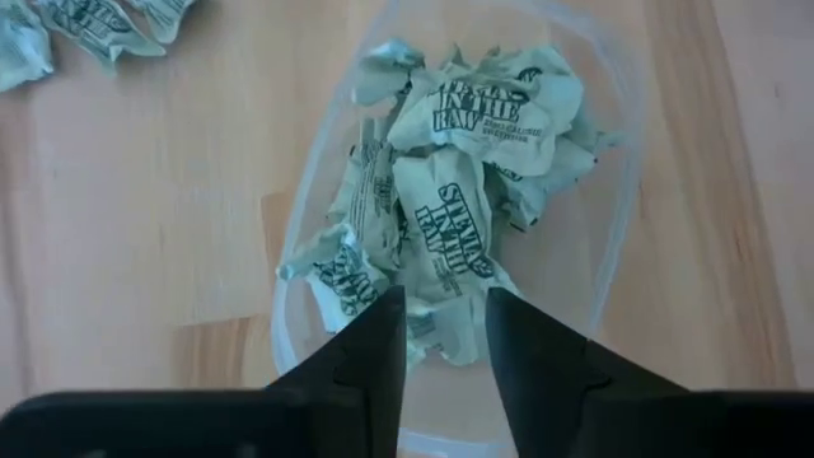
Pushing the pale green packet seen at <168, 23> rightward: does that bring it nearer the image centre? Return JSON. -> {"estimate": "yes"}
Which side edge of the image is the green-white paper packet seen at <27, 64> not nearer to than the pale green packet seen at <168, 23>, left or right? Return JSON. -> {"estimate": "right"}
